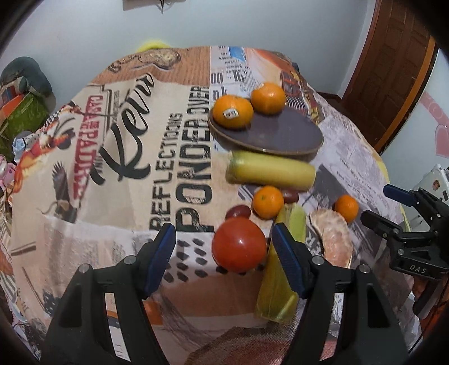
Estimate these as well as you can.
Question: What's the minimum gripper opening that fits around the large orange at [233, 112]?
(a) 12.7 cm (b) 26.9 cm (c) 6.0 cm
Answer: c

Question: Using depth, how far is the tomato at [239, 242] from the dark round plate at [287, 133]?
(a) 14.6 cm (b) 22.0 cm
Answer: b

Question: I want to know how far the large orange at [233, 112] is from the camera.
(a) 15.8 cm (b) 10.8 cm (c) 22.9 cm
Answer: c

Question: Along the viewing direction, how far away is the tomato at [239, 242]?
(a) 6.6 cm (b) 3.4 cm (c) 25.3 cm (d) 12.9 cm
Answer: d

